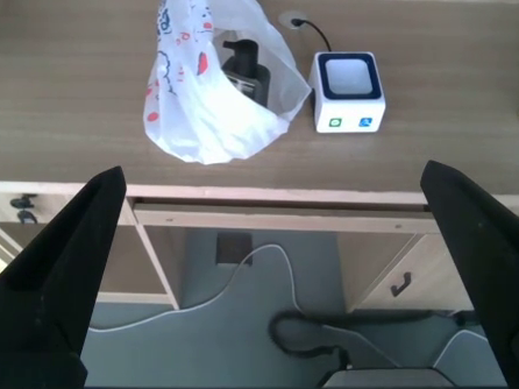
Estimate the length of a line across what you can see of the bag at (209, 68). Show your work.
Actual size ≈ 21.3 cm
Endpoints: (155, 61), (305, 81)
Apparent size = √((305 − 155)² + (81 − 61)²) = 151 px
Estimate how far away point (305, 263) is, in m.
1.20
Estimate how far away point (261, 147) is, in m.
0.52
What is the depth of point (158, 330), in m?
1.09
